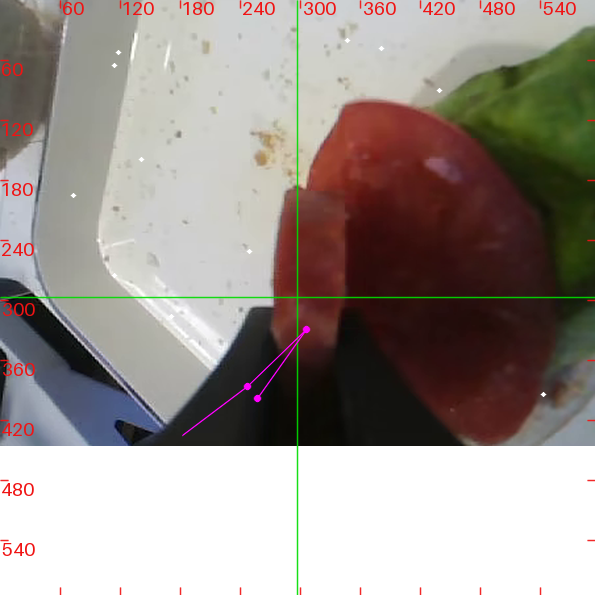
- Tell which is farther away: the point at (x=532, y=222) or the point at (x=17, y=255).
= point at (x=17, y=255)
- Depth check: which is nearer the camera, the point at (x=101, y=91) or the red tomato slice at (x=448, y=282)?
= red tomato slice at (x=448, y=282)
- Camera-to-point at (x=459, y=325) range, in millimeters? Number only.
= 139
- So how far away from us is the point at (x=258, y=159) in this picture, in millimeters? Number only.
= 211
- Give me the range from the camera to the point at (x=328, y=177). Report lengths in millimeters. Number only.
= 155
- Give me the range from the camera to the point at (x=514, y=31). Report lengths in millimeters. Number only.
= 150
